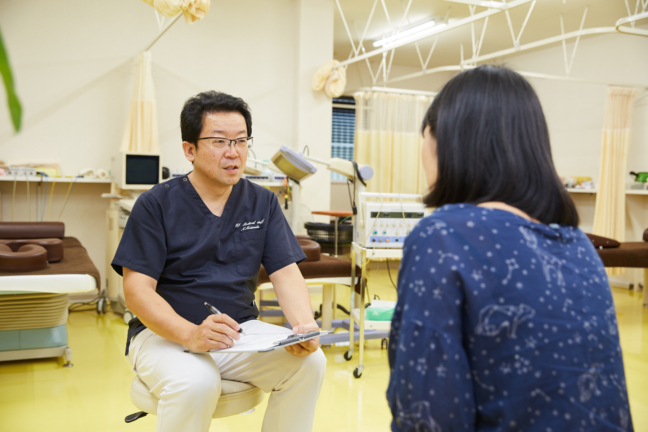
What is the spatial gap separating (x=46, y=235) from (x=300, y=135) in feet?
7.69

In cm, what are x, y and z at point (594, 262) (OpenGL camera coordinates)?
(43, -7, -82)

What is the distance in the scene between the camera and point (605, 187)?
504cm

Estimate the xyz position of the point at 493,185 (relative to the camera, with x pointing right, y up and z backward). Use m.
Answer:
(0.26, 0.05, -0.79)

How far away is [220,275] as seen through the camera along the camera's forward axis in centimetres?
155

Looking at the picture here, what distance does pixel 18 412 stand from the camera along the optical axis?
2.25 metres

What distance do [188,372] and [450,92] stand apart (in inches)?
36.7

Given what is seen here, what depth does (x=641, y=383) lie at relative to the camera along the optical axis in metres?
2.78

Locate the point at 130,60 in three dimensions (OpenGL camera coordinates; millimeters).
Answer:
(-1623, 1303, -4328)

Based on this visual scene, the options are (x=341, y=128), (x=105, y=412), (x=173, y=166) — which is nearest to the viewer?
(x=105, y=412)

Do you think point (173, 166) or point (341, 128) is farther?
point (341, 128)

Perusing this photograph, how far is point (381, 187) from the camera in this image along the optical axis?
19.5 ft

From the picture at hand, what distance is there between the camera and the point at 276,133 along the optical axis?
492cm

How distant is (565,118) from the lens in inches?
241

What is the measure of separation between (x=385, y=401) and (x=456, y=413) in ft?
6.21

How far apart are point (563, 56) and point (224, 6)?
13.3ft

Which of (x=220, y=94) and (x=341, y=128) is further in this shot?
(x=341, y=128)

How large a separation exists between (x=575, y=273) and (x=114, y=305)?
3.90 m

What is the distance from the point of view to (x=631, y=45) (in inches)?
213

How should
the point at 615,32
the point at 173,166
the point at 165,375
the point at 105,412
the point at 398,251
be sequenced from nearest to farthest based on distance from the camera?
the point at 165,375, the point at 105,412, the point at 398,251, the point at 173,166, the point at 615,32

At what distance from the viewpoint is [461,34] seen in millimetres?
5898

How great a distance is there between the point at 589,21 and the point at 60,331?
5.62 m

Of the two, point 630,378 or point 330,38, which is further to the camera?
point 330,38
